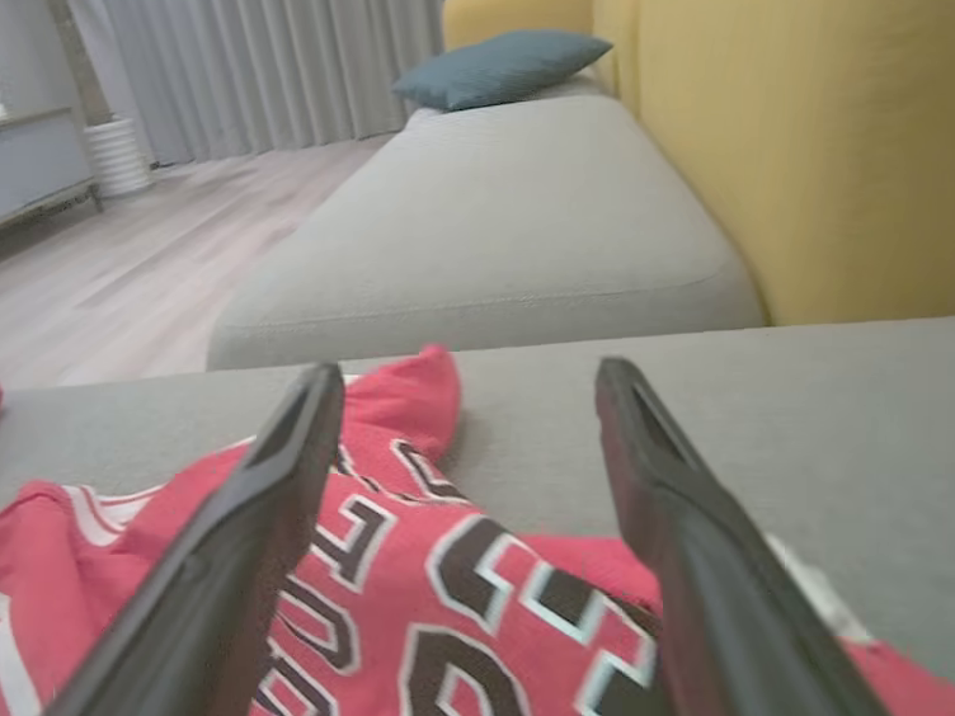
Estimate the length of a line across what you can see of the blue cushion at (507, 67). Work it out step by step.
Real size ≈ 51.3 cm
Edge pixels: (410, 98), (598, 39)
Apparent size = √((598 − 410)² + (98 − 39)²) = 197 px
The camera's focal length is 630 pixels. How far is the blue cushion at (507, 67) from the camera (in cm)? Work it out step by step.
Distance from the camera = focal length × real size / apparent size = 630 × 51.3 / 197 = 164.1 cm
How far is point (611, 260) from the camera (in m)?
0.585
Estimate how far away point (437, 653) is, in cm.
18.3
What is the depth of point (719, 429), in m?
0.293
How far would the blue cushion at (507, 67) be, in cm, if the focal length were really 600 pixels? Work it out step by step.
Distance from the camera = focal length × real size / apparent size = 600 × 51.3 / 197 = 156.2 cm
